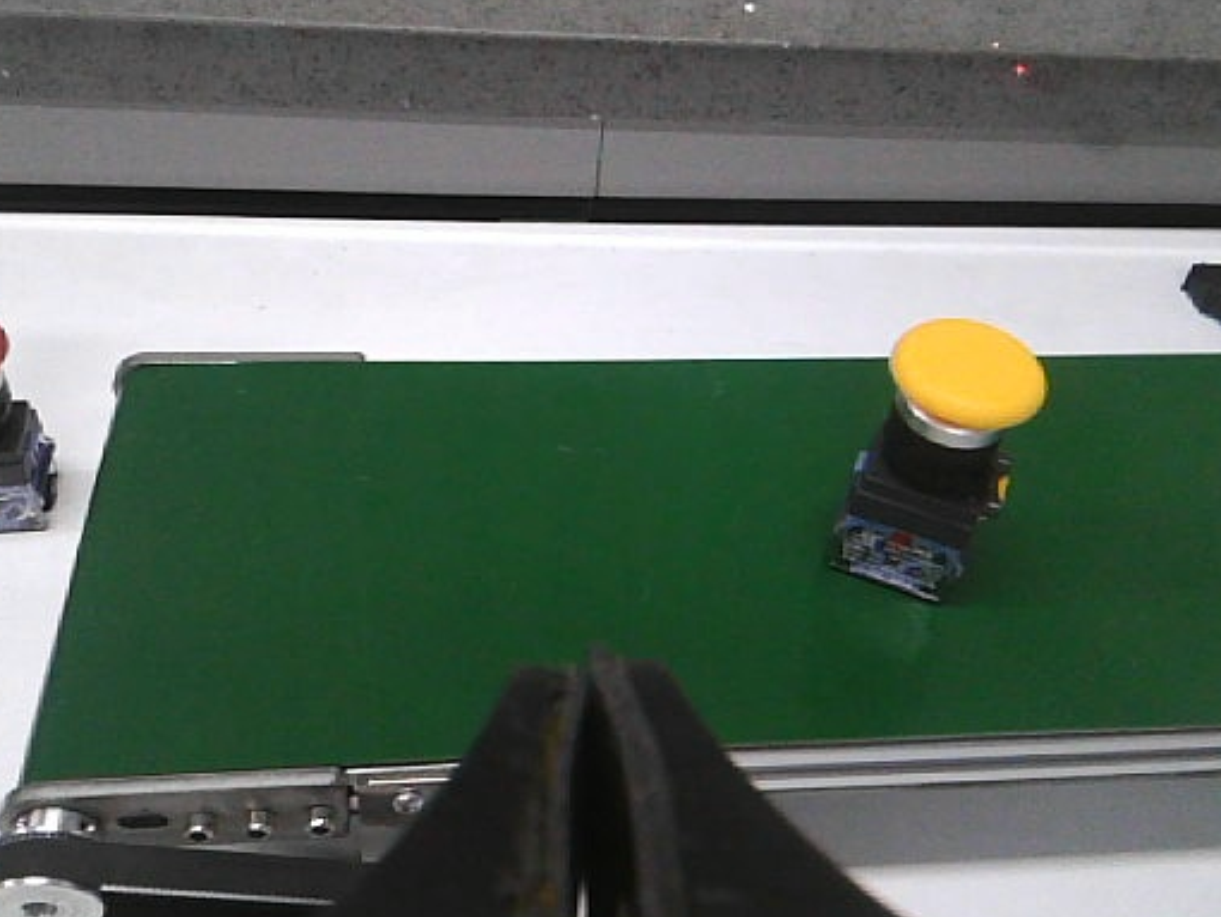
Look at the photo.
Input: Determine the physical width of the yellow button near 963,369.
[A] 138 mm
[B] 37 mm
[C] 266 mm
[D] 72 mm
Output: B
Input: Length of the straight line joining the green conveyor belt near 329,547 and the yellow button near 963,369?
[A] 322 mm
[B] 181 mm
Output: B
